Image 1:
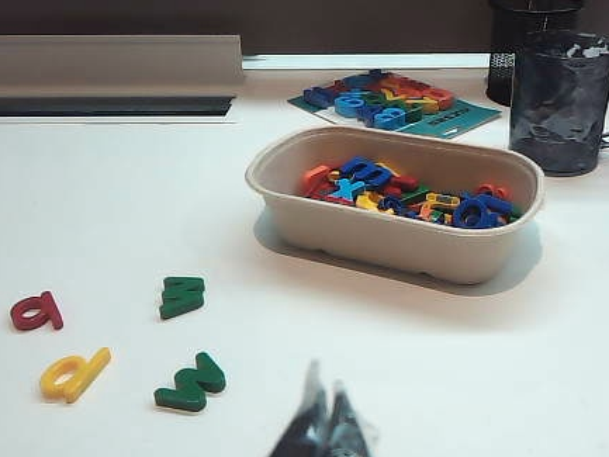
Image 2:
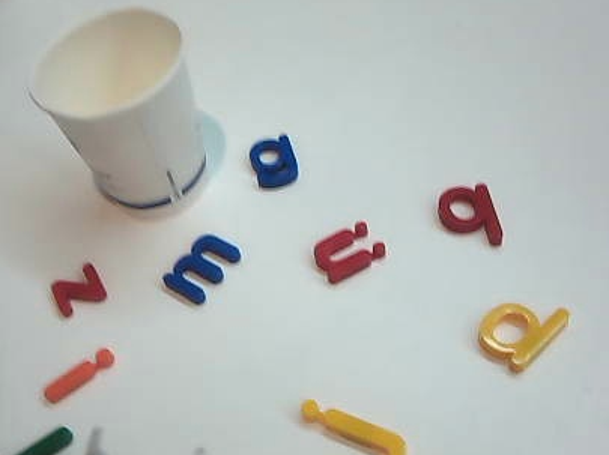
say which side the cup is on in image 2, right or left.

Left

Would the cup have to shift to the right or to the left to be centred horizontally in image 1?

Left

